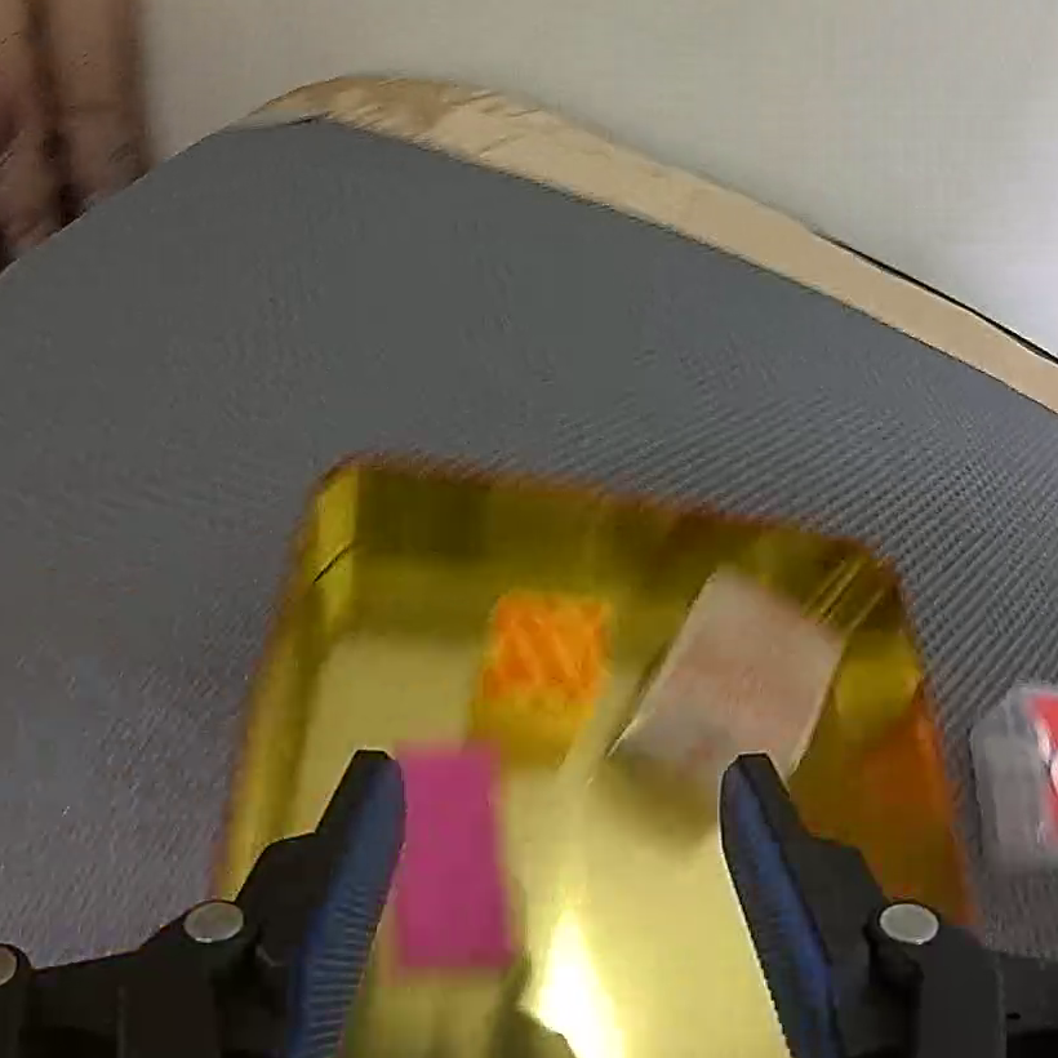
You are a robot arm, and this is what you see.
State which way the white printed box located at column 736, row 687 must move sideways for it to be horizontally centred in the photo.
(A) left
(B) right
(A) left
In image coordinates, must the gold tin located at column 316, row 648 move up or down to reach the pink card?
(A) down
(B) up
(A) down
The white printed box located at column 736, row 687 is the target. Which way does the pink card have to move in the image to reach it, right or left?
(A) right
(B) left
(A) right
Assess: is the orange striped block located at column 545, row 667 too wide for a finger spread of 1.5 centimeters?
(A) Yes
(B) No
(A) Yes
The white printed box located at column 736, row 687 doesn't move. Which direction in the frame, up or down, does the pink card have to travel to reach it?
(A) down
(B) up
(B) up
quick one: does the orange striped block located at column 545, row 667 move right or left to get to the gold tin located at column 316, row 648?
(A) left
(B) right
(A) left
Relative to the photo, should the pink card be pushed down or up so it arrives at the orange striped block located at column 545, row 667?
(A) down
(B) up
(B) up
